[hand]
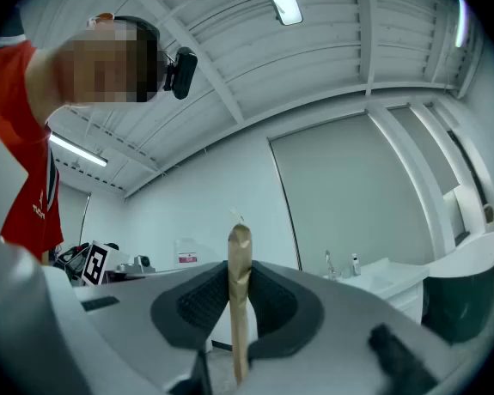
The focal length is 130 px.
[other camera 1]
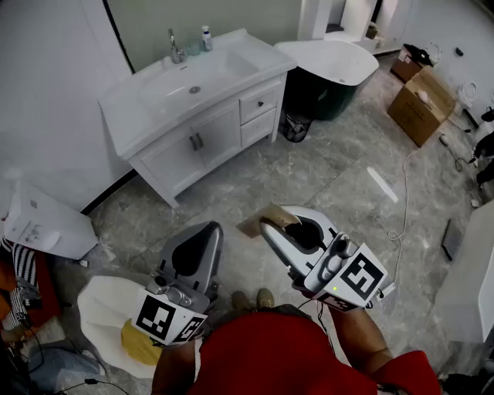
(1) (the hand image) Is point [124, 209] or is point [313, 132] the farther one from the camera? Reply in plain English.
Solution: Farther: point [124, 209]
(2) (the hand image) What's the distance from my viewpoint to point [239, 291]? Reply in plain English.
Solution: Maybe 0.09 metres.
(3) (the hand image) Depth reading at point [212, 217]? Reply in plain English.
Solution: Somewhere near 1.47 metres.
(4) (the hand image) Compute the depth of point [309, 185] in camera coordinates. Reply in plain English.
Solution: 1.33 metres, roughly.
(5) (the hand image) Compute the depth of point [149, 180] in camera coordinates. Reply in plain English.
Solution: The depth is 2.46 metres.
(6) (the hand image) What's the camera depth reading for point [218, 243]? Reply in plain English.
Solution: 1.34 metres, roughly.
